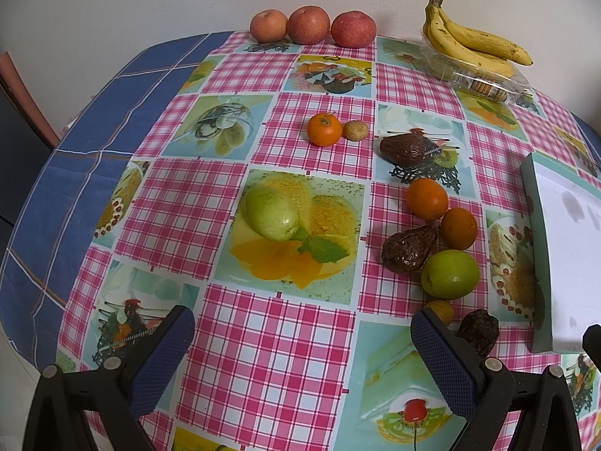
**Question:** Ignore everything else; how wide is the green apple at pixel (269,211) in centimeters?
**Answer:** 3.7 centimeters

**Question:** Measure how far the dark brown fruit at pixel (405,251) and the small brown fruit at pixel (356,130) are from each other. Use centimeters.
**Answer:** 13.8 centimeters

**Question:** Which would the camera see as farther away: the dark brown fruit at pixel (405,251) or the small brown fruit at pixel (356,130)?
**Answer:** the small brown fruit

